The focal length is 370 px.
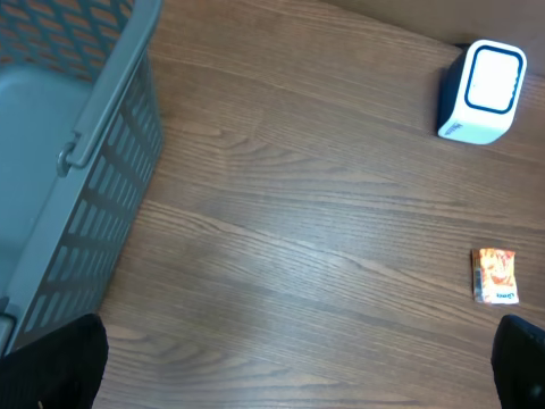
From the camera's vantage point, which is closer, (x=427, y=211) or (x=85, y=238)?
(x=85, y=238)

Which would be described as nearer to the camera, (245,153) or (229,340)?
(229,340)

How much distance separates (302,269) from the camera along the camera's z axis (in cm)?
49.9

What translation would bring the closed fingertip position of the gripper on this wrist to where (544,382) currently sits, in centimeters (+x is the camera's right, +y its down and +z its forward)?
(4.7, 0.0, -2.9)

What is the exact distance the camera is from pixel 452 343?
49.6 centimetres

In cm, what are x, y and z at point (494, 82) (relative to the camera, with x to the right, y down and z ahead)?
(30.6, -16.8, 48.8)

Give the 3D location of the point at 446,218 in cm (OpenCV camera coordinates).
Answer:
(25.8, 2.1, 52.9)

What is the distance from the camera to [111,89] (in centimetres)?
24.6

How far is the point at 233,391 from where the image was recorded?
0.467 meters

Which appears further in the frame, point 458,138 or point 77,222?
point 458,138

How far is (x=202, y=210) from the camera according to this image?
1.652 feet

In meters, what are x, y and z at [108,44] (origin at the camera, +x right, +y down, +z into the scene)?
(-0.167, -0.163, 0.384)

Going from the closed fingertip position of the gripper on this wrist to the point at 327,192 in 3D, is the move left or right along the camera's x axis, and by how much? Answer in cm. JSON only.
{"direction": "right", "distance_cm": 7.4}

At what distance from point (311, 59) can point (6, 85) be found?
414 mm

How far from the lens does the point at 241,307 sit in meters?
0.485

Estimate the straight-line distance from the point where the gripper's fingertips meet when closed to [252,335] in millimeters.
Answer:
409

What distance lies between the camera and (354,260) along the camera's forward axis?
0.507m

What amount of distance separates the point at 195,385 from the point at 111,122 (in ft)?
1.156

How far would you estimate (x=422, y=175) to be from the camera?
53.8 centimetres

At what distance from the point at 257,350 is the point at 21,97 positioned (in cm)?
44.9

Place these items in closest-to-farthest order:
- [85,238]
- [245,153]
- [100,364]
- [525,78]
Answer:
[100,364], [85,238], [245,153], [525,78]

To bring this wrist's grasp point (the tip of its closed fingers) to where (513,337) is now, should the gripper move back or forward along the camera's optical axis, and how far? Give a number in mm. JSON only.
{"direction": "back", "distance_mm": 18}

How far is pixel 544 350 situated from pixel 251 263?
0.439 meters

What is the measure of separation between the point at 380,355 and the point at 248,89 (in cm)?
41.6

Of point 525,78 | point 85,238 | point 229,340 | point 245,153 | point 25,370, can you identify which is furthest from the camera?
point 525,78

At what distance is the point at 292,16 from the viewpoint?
56.9 centimetres

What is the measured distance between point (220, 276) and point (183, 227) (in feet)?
0.268
